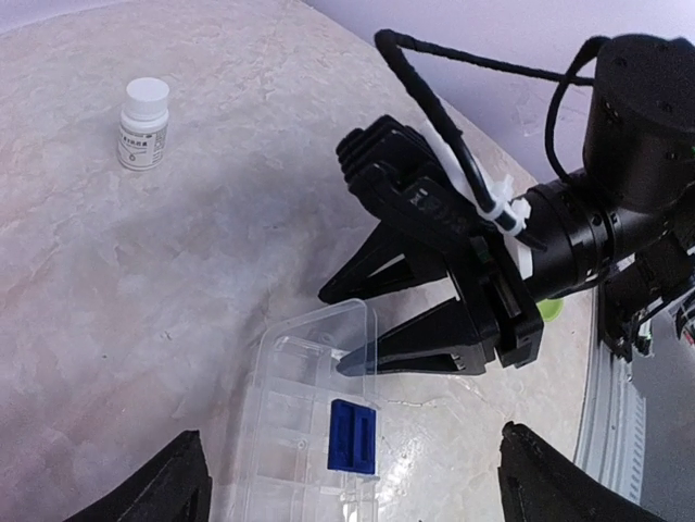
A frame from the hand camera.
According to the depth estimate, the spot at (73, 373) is 5.9 inches from the camera.
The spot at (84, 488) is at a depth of 4.9 inches.
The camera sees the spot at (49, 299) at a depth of 6.4 inches.
